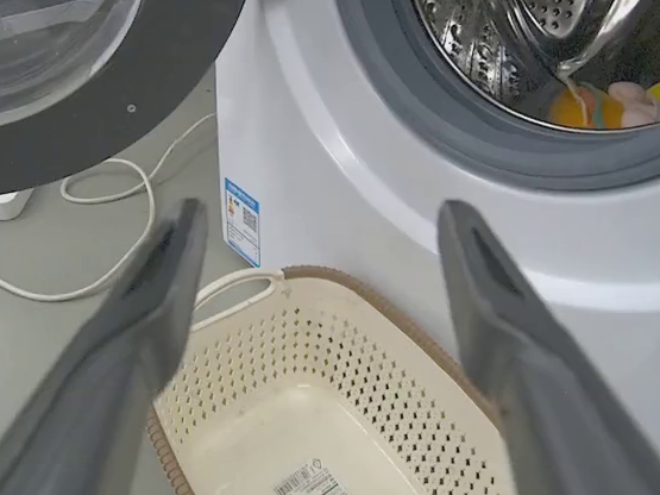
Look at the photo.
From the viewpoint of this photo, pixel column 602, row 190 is 395 mm away.
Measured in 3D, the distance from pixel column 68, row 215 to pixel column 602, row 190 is 748 mm.
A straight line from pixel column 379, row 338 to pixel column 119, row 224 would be 475 mm long.
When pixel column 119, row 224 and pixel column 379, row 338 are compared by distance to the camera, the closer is pixel column 379, row 338.
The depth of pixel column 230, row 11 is 483 mm.
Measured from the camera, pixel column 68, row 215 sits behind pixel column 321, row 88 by 325 mm.
